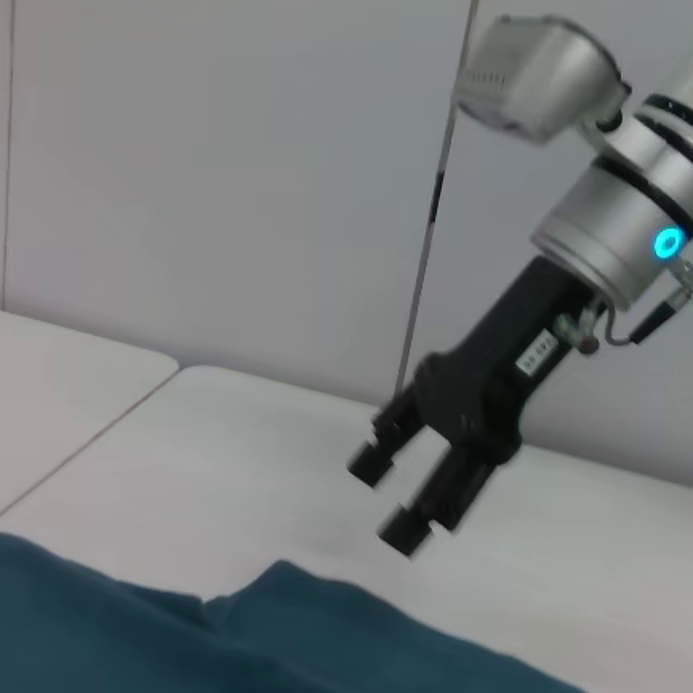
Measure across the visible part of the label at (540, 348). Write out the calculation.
Actual size ≈ 2.3 cm
Opposite edges: (521, 371), (552, 335)
Size in the image = √((552 − 521)² + (371 − 335)²) = 48 px
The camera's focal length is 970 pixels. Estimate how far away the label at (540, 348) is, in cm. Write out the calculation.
Distance = focal length × actual size / size in the image = 970 × 2.3 / 48 = 46.5 cm
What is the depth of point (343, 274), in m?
0.835
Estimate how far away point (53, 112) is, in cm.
86.3
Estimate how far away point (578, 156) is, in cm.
75.6
